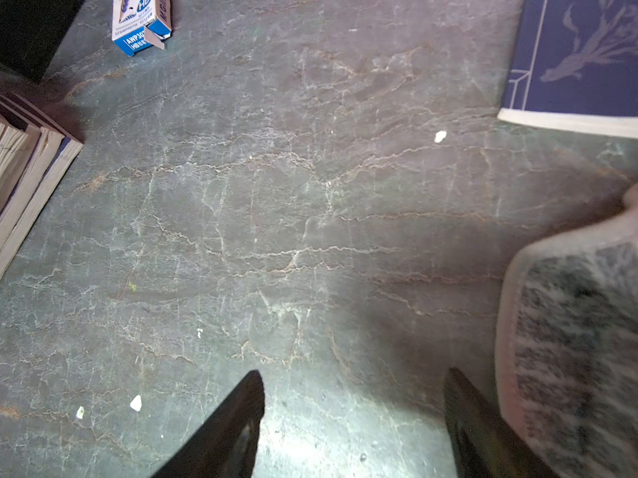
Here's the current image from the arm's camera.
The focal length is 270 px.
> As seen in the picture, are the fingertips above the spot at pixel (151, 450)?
yes
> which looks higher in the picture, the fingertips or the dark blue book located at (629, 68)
the dark blue book located at (629, 68)
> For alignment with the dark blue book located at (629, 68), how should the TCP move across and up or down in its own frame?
right by 12.4 centimetres / up by 9.7 centimetres
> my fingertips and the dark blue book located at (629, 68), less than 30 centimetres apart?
yes
